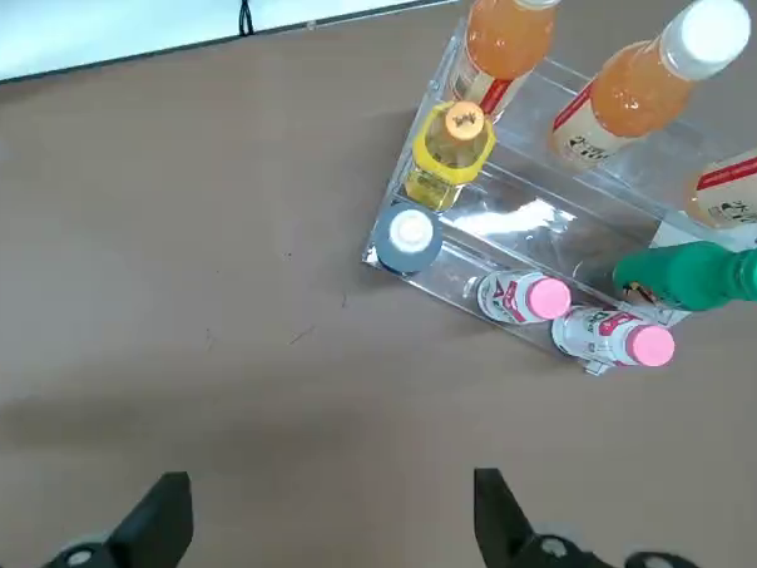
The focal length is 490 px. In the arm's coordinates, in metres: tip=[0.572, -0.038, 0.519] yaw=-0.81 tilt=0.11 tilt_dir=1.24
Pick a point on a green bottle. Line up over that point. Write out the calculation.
Green bottle: pixel (694, 276)
Going straight down, the gripper lands at: (378, 336)
Gap right in the picture: about 0.285 m
Gap up in the picture: about 0.070 m
Picture right, in the arm's axes = (cos(yaw), sin(yaw)) = (cos(-0.81), sin(-0.81)) = (0.689, -0.724)
Picture up, in the arm's axes = (-sin(yaw), cos(yaw)) = (0.724, 0.689)
Move = gap right * picture right + gap up * picture up = 0.285 * (0.689, -0.724) + 0.070 * (0.724, 0.689) = (0.247, -0.158) m
Goal = tip + move = (0.572, -0.038) + (0.247, -0.158) = (0.819, -0.196) m
Distance to move = sqrt(0.247^2 + (-0.158)^2) = 0.293 m
Lined up before the move (within 0.02 m)? 0.293 >= 0.02, so no
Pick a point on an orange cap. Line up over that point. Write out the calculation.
Orange cap: pixel (464, 115)
Going straight down, the gripper lands at: (378, 336)
Gap right in the picture: about 0.073 m
Gap up in the picture: about 0.185 m
Picture right, in the arm's axes = (cos(yaw), sin(yaw)) = (cos(-0.81), sin(-0.81)) = (0.689, -0.724)
Picture up, in the arm's axes = (-sin(yaw), cos(yaw)) = (0.724, 0.689)
Move = gap right * picture right + gap up * picture up = 0.073 * (0.689, -0.724) + 0.185 * (0.724, 0.689) = (0.184, 0.075) m
Goal = tip + move = (0.572, -0.038) + (0.184, 0.075) = (0.756, 0.037) m
Distance to move = sqrt(0.184^2 + 0.075^2) = 0.199 m
Lined up before the move (within 0.02 m)? 0.199 >= 0.02, so no
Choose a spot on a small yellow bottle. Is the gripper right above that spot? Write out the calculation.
Small yellow bottle: pixel (453, 144)
Going straight down, the gripper lands at: (378, 336)
Gap right in the picture: about 0.065 m
Gap up in the picture: about 0.169 m
Picture right, in the arm's axes = (cos(yaw), sin(yaw)) = (cos(-0.81), sin(-0.81)) = (0.689, -0.724)
Picture up, in the arm's axes = (-sin(yaw), cos(yaw)) = (0.724, 0.689)
Move = gap right * picture right + gap up * picture up = 0.065 * (0.689, -0.724) + 0.169 * (0.724, 0.689) = (0.167, 0.069) m
Goal = tip + move = (0.572, -0.038) + (0.167, 0.069) = (0.739, 0.031) m
Distance to move = sqrt(0.167^2 + 0.069^2) = 0.181 m
Lined up (within 0.02 m)? 0.181 >= 0.02, so no
